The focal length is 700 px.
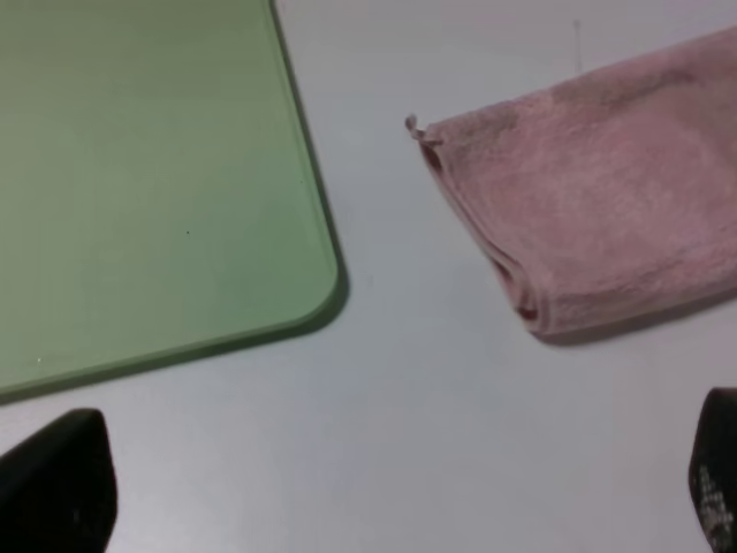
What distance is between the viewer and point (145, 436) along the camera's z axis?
108mm

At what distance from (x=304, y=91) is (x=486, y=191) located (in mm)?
165

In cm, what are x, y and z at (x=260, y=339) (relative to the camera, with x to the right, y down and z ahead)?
(-6.5, 3.3, 40.2)

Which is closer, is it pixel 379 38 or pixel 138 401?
pixel 138 401

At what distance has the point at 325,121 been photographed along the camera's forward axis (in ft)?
1.616

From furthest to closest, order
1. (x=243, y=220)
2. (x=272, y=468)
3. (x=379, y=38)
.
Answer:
(x=379, y=38), (x=243, y=220), (x=272, y=468)

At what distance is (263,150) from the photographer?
0.477 m

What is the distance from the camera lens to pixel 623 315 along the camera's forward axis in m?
0.382

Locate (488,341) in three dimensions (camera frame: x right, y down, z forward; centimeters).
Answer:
(6.5, 3.4, 39.6)

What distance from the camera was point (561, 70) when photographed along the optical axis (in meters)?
0.508

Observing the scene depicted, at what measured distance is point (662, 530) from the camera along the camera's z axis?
0.349ft

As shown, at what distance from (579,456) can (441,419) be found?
0.072m

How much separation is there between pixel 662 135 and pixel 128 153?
35.3 cm

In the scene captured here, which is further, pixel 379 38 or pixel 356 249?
pixel 379 38

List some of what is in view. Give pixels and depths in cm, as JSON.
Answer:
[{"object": "green tray", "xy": [139, 173], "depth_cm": 46.9}]

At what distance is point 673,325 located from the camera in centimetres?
39.6

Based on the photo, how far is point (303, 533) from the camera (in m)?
0.344

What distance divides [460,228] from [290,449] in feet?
0.562
